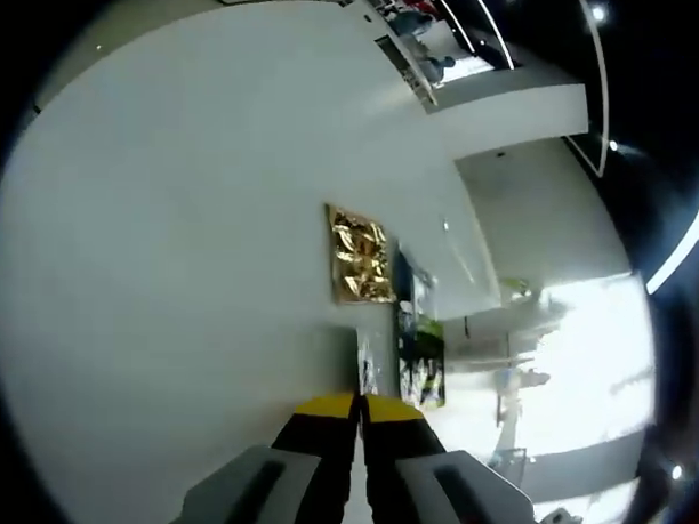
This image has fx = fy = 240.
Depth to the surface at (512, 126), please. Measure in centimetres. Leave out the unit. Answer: 183.6
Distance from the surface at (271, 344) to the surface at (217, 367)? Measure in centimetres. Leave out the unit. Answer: 3.3
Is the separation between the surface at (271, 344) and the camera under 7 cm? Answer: no
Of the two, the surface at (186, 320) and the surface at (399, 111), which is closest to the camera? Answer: surface at (186, 320)
